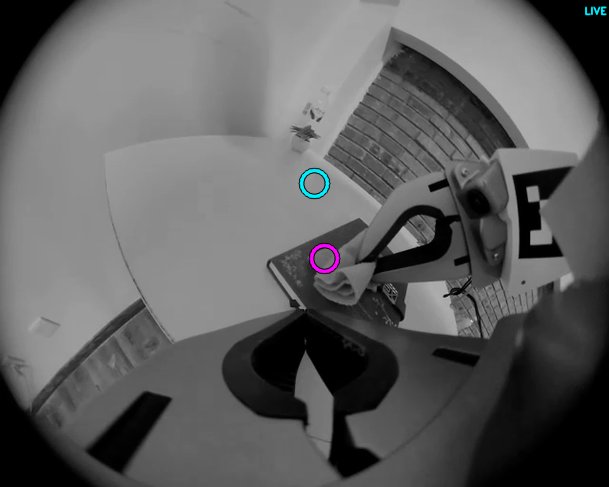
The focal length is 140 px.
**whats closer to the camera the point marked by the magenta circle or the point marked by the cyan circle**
the point marked by the magenta circle

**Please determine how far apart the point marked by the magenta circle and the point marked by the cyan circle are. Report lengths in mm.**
220 millimetres

